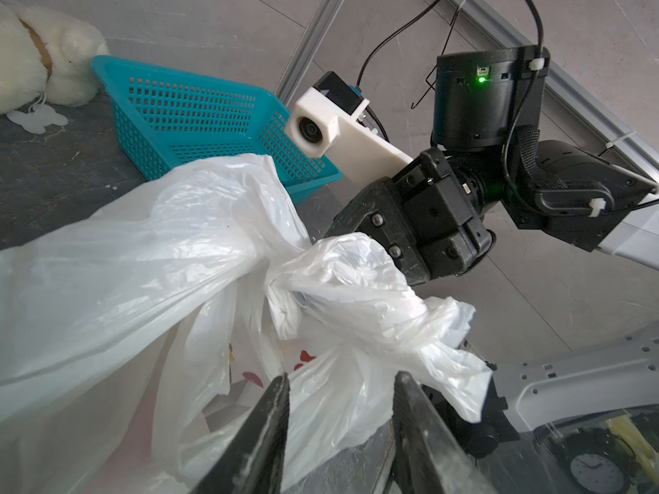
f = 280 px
Operator: The knot at x=285, y=299 is how far from the camera?
Robot: 12.7 cm.
Operator: The spot at pixel x=59, y=368 is how far from the camera?
Robot: 9.8 cm.
Operator: The spot at pixel x=403, y=81 is how far from the camera?
Robot: 65.4 cm.
